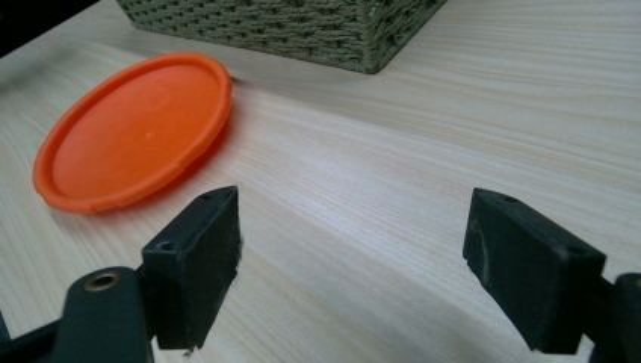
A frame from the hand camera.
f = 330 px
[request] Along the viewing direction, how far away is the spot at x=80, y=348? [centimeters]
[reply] 4.6 cm
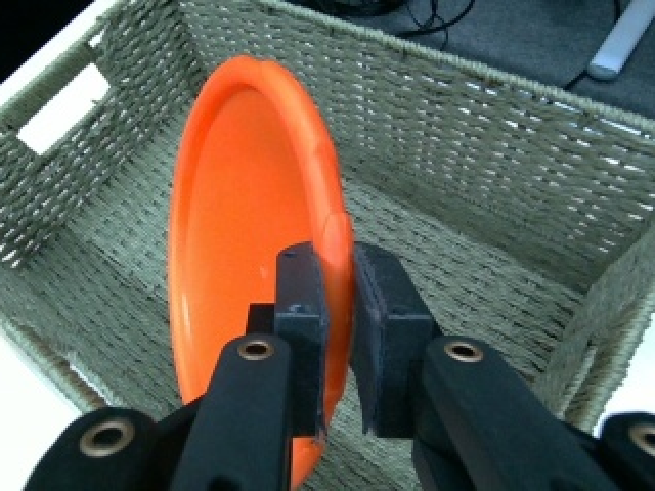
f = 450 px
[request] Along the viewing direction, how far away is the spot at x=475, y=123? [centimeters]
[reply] 28.0 cm
